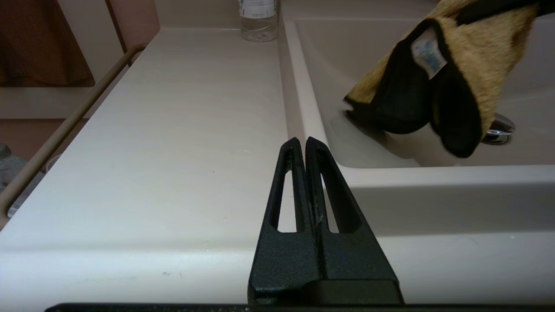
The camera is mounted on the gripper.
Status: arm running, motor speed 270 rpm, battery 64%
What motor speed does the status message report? 270 rpm
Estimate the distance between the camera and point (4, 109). By my estimate, point (4, 109) is 649 mm from the camera.
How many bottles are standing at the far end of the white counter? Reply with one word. One
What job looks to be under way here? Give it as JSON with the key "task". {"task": "handling a yellow and black cloth item over a sink"}
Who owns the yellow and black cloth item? The photo can't tell me who owns it.
